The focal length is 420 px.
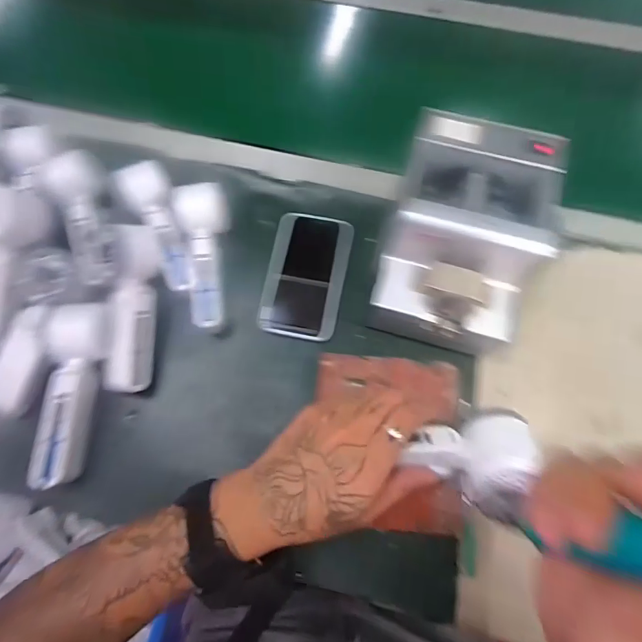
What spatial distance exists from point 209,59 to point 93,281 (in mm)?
974

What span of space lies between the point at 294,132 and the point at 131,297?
115.4 cm

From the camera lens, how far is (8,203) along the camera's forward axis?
39.5 centimetres

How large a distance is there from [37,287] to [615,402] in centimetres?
59.0

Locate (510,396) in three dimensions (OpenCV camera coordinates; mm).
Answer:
(194, 74, 452)

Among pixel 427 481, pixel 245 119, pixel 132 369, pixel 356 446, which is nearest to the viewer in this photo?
pixel 356 446

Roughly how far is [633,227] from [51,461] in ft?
2.309

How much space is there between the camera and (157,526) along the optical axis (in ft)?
1.086

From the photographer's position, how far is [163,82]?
3.413 feet

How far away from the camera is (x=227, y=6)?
1047 millimetres

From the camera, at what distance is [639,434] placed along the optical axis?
1.427ft

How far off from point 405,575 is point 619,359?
29.9cm

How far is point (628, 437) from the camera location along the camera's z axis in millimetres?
436

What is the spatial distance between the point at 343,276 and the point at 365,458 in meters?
0.218

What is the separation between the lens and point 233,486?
1.084 ft

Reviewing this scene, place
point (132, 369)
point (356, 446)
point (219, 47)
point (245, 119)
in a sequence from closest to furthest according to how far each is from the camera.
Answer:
point (356, 446) < point (132, 369) < point (219, 47) < point (245, 119)

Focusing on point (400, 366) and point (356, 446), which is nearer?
point (356, 446)

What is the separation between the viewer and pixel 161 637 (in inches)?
25.72

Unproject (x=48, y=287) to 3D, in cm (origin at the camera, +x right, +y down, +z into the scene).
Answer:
(-27.8, -3.7, 41.5)

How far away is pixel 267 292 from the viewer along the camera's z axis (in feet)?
1.519

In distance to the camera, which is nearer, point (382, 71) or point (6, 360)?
point (6, 360)

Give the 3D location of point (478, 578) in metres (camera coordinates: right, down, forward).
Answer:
(0.135, 0.219, 0.398)

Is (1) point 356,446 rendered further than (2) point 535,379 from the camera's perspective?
No
